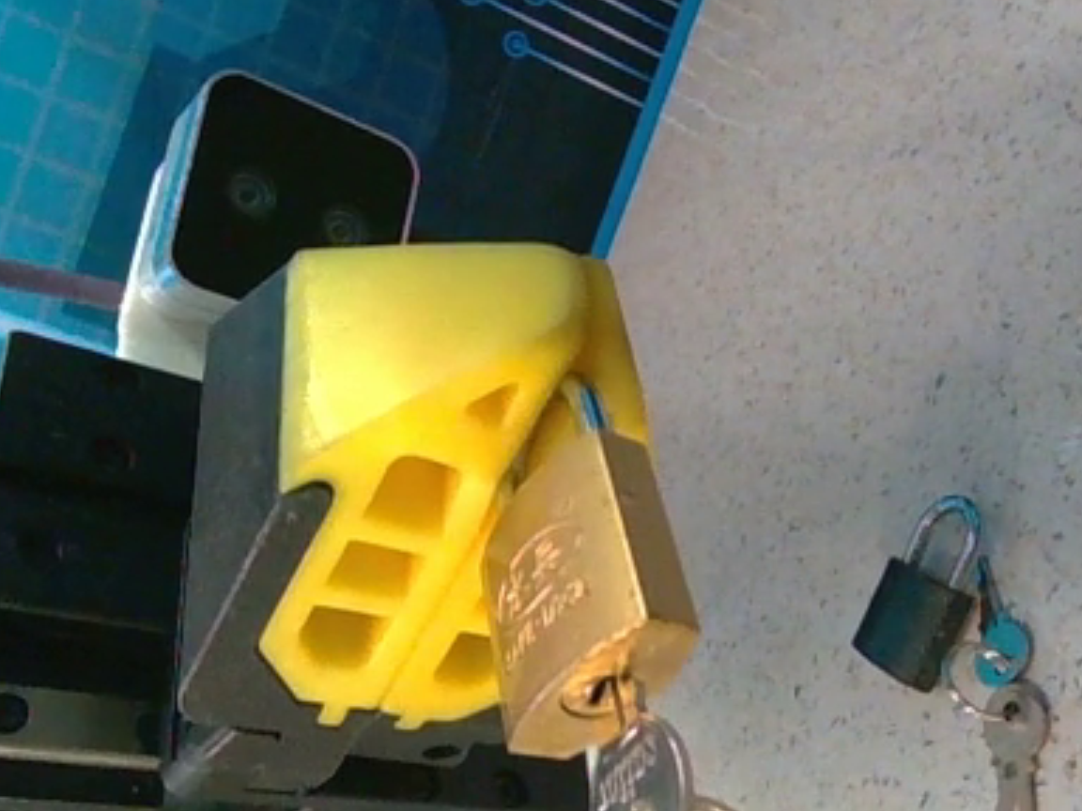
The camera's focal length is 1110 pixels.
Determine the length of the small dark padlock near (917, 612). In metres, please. 0.052 m.
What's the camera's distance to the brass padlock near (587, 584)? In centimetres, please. 10.5 cm.
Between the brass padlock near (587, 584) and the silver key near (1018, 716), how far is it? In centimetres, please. 18.7 cm.
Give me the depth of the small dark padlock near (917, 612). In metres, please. 0.288 m.
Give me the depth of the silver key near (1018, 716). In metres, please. 0.258 m.
